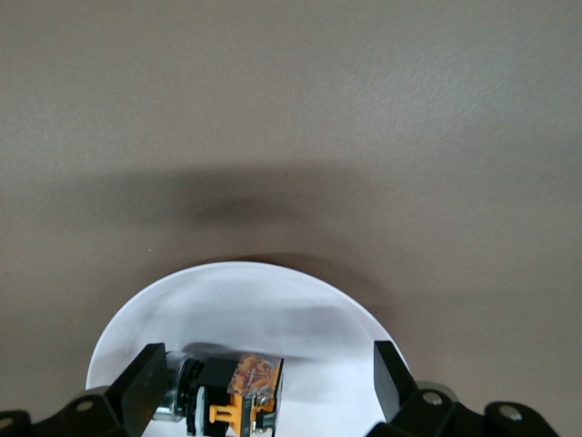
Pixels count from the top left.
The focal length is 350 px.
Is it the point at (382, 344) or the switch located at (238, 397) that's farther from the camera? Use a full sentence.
Between the switch located at (238, 397) and the point at (382, 344), the one that lies farther from the camera is the switch located at (238, 397).

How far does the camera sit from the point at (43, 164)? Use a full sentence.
The camera sees the point at (43, 164) at a depth of 19.4 cm.

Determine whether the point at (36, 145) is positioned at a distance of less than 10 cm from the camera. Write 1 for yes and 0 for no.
0

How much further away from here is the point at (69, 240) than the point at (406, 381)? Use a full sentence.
Taking the point at (406, 381) as the reference, the point at (69, 240) is farther away by 8.6 cm.

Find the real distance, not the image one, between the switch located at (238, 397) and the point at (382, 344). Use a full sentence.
The vector from the switch located at (238, 397) to the point at (382, 344) has a length of 8.0 cm.

